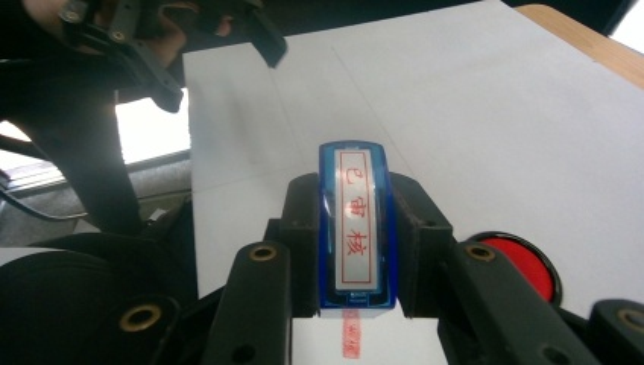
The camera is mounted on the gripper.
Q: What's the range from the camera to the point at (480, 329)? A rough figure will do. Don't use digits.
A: Fifty-four millimetres.
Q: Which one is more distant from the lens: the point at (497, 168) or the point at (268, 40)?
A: The point at (497, 168).
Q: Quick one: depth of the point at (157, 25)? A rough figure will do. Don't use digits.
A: Two hundred thirteen millimetres.
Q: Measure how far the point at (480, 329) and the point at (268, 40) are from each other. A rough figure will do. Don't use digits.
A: Two hundred fifty-eight millimetres.
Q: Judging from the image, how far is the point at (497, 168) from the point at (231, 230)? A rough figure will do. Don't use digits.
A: Two hundred forty-eight millimetres.
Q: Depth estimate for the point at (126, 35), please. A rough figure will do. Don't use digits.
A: One hundred eighty-eight millimetres.
